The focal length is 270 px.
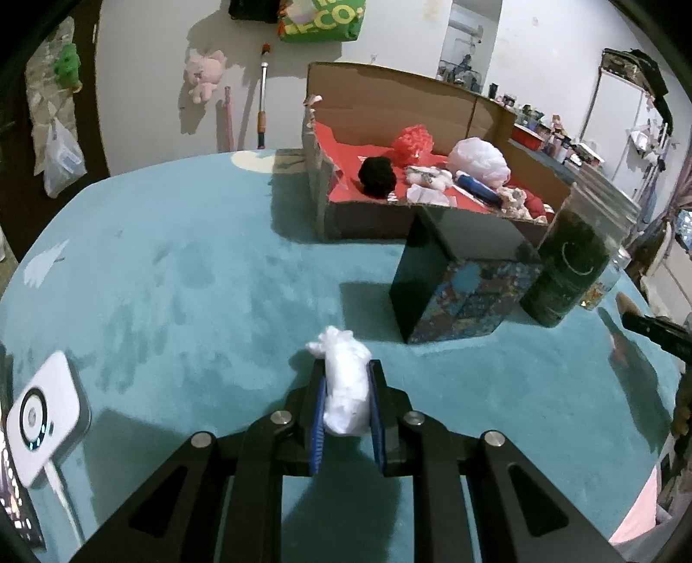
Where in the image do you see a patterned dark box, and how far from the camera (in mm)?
(454, 286), 114 mm

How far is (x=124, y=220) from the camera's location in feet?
0.654

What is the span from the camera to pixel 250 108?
3.039 ft

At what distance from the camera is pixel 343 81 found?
287 millimetres

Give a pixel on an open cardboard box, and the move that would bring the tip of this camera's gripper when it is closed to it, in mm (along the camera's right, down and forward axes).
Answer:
[368,217], offset (16, -95, 54)

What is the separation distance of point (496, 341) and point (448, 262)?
92 millimetres

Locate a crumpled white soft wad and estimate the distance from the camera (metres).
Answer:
[346, 386], 0.100 metres

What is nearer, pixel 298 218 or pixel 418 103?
pixel 298 218

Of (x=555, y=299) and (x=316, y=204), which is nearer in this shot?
(x=555, y=299)

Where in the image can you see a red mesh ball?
(413, 139)

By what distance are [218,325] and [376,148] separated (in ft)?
1.194

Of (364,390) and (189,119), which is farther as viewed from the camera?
(189,119)

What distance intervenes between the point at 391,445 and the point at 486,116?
1.695 feet

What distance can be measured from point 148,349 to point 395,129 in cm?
43.1

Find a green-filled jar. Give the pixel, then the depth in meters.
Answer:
[567, 264], 0.138 meters

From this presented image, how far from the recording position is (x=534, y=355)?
0.153 m

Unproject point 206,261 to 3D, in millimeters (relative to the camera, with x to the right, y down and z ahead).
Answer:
(-101, -28, 172)

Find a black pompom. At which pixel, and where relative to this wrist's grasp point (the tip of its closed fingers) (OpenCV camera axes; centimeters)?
[377,176], offset (3.1, -15.5, 10.8)

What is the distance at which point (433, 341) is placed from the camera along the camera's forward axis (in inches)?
5.95

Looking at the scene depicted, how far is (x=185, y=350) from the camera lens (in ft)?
0.412

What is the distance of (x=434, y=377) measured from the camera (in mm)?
136

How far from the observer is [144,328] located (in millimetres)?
129

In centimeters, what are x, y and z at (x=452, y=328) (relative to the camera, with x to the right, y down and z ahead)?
(6.1, 1.6, 14.3)
